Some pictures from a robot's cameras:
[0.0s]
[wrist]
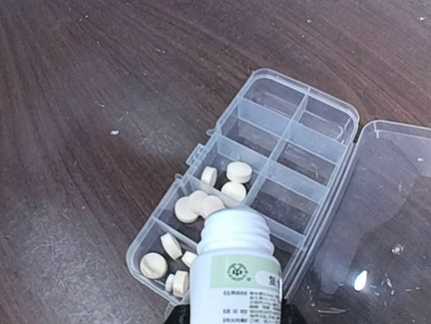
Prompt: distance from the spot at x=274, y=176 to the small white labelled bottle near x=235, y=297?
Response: Between the spot at x=274, y=176 and the small white labelled bottle near x=235, y=297, the distance is 0.07m.

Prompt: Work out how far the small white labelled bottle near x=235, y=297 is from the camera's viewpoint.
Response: Looking through the camera, the small white labelled bottle near x=235, y=297 is about 0.08m away.

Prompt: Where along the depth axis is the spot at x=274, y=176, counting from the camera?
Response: The camera depth at the spot at x=274, y=176 is 0.14m.

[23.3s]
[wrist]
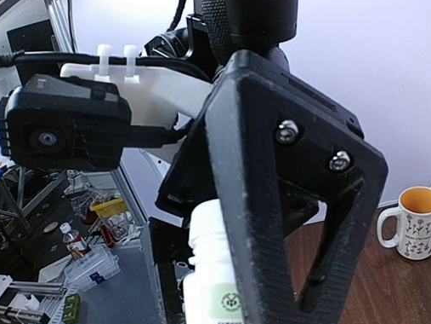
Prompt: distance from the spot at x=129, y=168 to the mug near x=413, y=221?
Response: Going straight from the spot at x=129, y=168 to the mug near x=413, y=221 covers 0.66m.

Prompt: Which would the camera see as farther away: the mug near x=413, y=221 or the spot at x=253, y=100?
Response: Comparing the spot at x=253, y=100 and the mug near x=413, y=221, the more distant object is the mug near x=413, y=221.

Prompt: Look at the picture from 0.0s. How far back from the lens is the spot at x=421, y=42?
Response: The spot at x=421, y=42 is at a depth of 0.20m.

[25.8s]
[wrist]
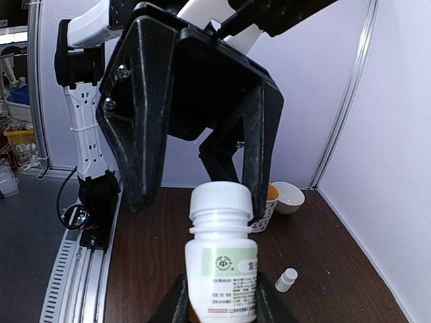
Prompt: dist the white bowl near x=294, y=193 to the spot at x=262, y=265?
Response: The 3D distance between the white bowl near x=294, y=193 and the spot at x=262, y=265 comes to 0.27m.

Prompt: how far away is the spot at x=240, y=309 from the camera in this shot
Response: Measured from the camera, the spot at x=240, y=309 is 0.07m away.

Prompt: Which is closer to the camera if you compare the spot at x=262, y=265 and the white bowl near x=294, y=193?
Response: Comparing how far the spot at x=262, y=265 and the white bowl near x=294, y=193 are from the camera, the nearer is the spot at x=262, y=265.

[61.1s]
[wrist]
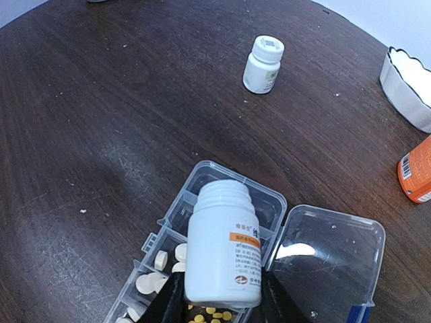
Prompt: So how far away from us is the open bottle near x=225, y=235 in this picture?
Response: The camera depth at the open bottle near x=225, y=235 is 0.08m.

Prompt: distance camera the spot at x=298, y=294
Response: Seen from the camera, the spot at x=298, y=294 lies at a depth of 0.13m.

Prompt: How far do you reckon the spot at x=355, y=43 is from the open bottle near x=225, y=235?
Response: A string stretched from the spot at x=355, y=43 to the open bottle near x=225, y=235 would measure 0.39m.

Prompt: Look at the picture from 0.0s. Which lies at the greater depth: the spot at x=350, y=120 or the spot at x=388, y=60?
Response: Of the two, the spot at x=350, y=120 and the spot at x=388, y=60, the farther is the spot at x=388, y=60.

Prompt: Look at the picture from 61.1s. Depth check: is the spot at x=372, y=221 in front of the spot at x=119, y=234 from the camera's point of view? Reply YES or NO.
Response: NO

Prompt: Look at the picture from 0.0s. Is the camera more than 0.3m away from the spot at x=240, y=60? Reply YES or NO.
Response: NO

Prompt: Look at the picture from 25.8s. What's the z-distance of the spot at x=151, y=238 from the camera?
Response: Relative to the camera, the spot at x=151, y=238 sits at a depth of 0.52m.

